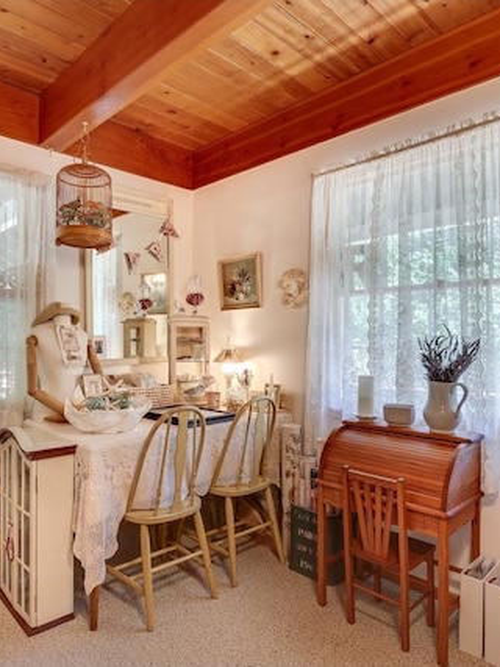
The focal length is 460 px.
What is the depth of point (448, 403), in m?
2.076
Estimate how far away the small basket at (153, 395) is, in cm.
289.6
